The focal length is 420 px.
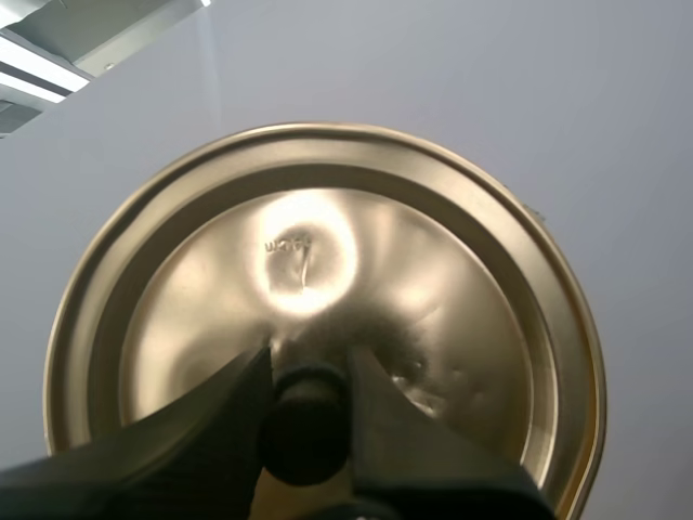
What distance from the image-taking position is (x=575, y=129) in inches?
14.47

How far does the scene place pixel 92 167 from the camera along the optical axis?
376 mm

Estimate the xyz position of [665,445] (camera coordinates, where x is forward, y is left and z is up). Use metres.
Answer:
(0.384, -0.288, -0.176)

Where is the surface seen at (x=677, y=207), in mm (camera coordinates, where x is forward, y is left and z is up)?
(361, -281, 40)

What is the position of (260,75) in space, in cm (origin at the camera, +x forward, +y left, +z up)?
(37.3, 8.1, 15.9)

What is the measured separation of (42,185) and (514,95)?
429 millimetres

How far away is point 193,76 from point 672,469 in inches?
22.33

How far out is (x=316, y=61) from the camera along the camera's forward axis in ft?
1.224

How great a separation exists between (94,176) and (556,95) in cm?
41.6

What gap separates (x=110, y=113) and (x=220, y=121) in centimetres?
9.9

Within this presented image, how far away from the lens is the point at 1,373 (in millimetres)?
384

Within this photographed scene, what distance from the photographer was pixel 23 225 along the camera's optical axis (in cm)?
37.8

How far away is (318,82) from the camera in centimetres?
37.3

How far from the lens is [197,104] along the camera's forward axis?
0.374 m

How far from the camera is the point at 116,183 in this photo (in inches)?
14.80

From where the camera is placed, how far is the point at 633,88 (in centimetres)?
36.7

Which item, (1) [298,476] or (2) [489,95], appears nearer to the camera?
(1) [298,476]

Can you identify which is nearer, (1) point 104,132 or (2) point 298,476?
(2) point 298,476

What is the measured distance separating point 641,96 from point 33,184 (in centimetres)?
54.7

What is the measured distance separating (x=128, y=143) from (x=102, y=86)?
57 millimetres

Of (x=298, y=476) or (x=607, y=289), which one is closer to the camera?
(x=298, y=476)
